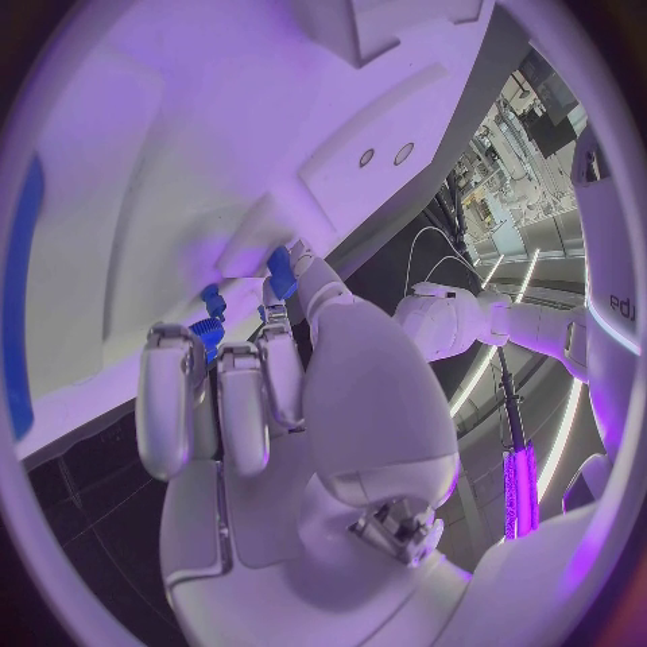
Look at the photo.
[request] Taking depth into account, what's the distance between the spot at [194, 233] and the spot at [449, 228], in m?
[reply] about 0.810 meters
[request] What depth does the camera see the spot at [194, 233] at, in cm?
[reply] about 7.0 centimeters
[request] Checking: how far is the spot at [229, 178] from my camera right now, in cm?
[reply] about 6.1 centimeters
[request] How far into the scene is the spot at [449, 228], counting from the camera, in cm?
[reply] about 57.1 centimeters
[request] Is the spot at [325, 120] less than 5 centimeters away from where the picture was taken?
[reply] nope
